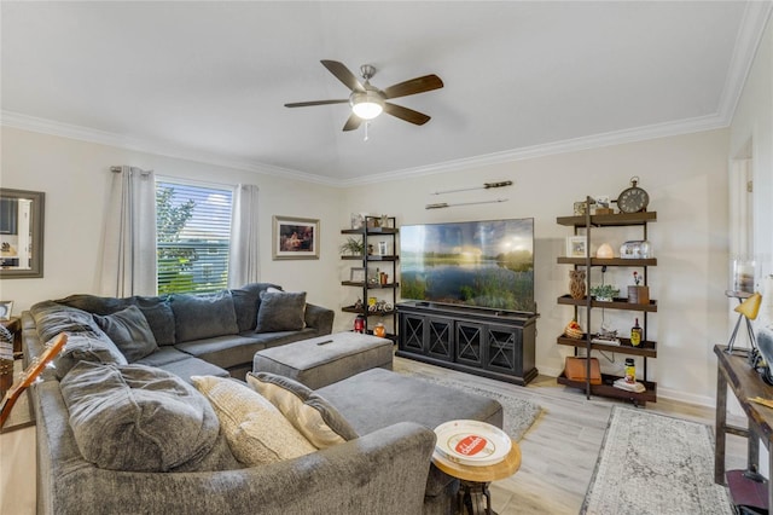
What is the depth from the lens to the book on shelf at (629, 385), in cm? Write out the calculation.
Opposite edges: (613, 382), (645, 389)
Physical size parallel to the image plane ~ 29.0 cm
Size in pixels = sqrt((645 - 613)**2 + (389 - 382)**2) = 33 px
Focal length ~ 360 px
Distance = focal length * physical size / size in pixels = 360 * 29.0 / 33 = 316.4 cm
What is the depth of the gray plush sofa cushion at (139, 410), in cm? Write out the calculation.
Opposite edges: (67, 414), (218, 422)
Physical size parallel to the image plane ~ 38.3 cm
Size in pixels = sqrt((218 - 67)**2 + (422 - 414)**2) = 151 px
Distance = focal length * physical size / size in pixels = 360 * 38.3 / 151 = 91.3 cm
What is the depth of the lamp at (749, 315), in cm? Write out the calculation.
Opposite edges: (755, 292), (752, 352)
Physical size parallel to the image plane ~ 26.1 cm
Size in pixels = sqrt((755 - 752)**2 + (352 - 292)**2) = 60 px
Distance = focal length * physical size / size in pixels = 360 * 26.1 / 60 = 156.6 cm
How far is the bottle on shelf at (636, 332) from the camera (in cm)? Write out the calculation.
Opposite edges: (637, 318), (635, 347)
Physical size parallel to the image plane ~ 25.4 cm
Size in pixels = sqrt((637 - 635)**2 + (347 - 318)**2) = 29 px
Distance = focal length * physical size / size in pixels = 360 * 25.4 / 29 = 315.3 cm
